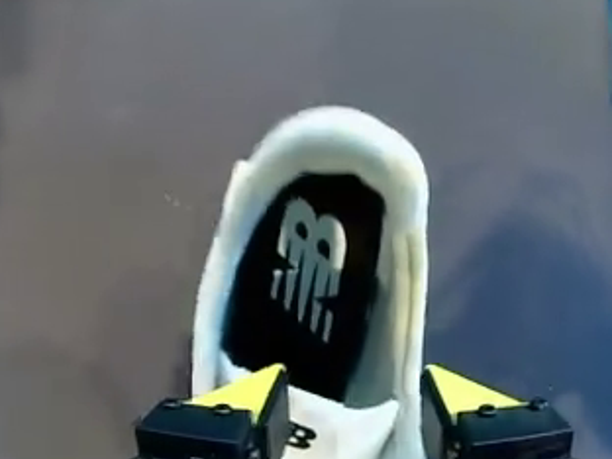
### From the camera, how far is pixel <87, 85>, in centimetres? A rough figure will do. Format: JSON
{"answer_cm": 21}

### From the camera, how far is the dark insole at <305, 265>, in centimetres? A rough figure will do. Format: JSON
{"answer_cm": 17}

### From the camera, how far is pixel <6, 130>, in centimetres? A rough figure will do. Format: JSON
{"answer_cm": 20}

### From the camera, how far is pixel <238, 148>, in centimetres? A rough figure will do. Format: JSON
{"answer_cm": 21}

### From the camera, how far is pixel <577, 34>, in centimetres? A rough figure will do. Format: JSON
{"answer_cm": 24}

